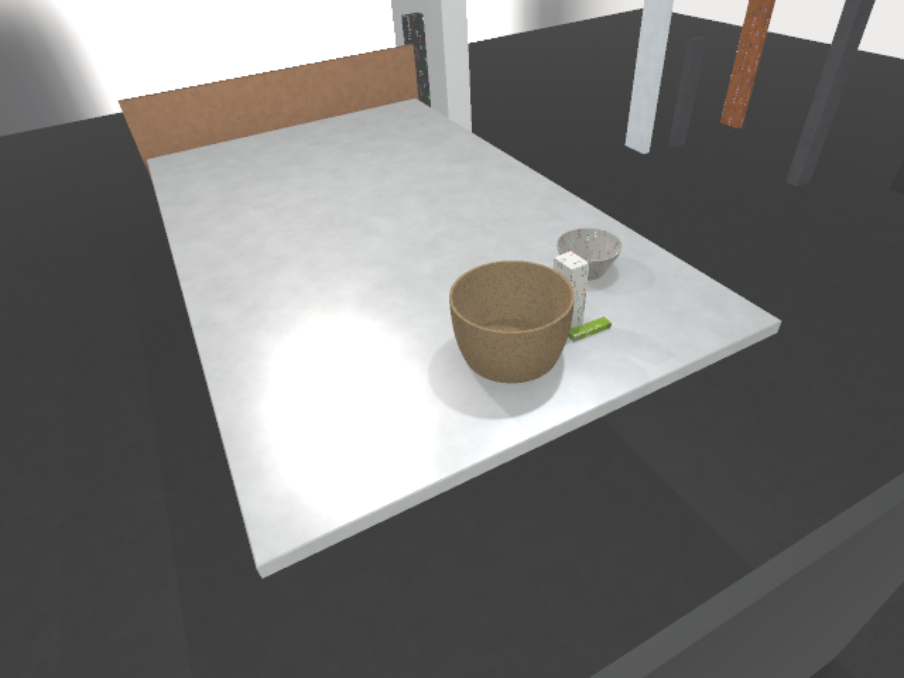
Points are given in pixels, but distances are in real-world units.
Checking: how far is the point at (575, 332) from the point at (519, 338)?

Around 0.191 metres

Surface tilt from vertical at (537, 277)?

Around 2 deg

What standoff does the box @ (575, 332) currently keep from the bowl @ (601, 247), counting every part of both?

Around 0.115 metres

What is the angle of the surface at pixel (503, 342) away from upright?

Around 1 deg

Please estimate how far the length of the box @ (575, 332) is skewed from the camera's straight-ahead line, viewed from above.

Around 67 deg

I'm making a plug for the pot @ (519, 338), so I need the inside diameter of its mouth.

Around 0.188 metres

